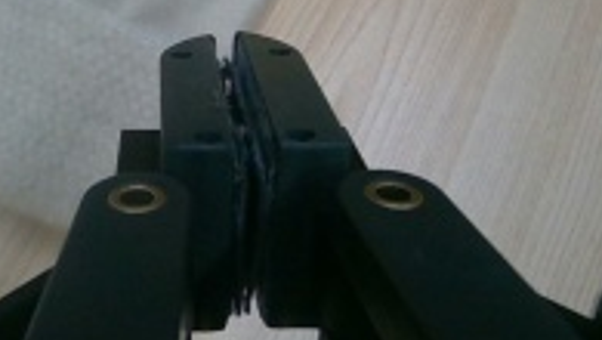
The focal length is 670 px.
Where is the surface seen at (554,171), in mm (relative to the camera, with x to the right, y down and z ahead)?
(75, 0, 221)

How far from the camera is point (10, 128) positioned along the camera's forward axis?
0.504 feet

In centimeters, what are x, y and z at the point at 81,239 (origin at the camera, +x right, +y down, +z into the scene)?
(-2.3, 0.7, 6.8)

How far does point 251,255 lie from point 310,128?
0.019 m

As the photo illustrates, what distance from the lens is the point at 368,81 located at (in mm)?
208

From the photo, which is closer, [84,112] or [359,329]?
[359,329]

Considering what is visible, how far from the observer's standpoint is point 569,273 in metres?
0.217

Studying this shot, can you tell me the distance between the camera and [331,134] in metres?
0.087

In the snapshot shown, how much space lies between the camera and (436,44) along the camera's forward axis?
0.712ft

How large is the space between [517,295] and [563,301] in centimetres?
16.0

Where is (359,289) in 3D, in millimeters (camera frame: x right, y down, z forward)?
(6, 12, 74)

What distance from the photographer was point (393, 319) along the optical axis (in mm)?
66

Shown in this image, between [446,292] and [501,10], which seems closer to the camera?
[446,292]

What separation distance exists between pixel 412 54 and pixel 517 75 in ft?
0.115

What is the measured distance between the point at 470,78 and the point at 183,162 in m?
0.153

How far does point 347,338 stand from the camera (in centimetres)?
8.2

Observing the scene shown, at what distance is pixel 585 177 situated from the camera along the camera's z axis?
0.224m

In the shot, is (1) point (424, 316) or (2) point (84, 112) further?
(2) point (84, 112)

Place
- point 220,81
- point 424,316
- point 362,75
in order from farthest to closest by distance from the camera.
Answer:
point 362,75 → point 220,81 → point 424,316

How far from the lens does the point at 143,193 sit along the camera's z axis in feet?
0.256

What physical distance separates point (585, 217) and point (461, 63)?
0.059m

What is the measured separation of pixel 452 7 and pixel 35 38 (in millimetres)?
132

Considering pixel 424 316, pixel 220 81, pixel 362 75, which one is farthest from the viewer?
pixel 362 75
